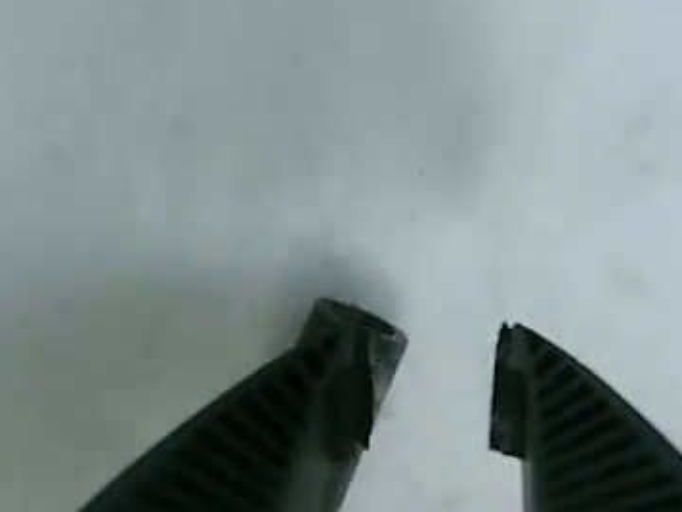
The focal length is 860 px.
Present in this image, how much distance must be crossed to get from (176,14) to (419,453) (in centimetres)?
8.3

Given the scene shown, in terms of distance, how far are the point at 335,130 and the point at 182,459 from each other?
0.062 metres

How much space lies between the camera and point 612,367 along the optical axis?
0.468ft

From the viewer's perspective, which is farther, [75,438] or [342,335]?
[75,438]

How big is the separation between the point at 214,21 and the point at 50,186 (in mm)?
39

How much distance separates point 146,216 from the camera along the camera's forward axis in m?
0.147

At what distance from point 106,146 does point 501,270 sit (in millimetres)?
68

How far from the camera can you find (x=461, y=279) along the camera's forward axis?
143 mm

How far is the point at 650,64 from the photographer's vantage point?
13.4 centimetres

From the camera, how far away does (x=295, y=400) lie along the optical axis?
11.3 centimetres

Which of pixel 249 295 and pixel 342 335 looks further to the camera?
pixel 249 295

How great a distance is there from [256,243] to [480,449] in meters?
0.052

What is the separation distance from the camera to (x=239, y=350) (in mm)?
149

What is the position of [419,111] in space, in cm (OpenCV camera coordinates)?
(1.3, -2.4, 14.0)

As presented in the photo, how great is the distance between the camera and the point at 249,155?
0.144 meters

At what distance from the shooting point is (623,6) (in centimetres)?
13.3

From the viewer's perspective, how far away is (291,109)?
142 millimetres

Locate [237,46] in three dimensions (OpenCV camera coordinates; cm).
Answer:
(-1.7, -3.4, 14.1)

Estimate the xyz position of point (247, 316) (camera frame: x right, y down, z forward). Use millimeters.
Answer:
(-16, 10, 148)

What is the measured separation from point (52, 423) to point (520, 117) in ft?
0.310
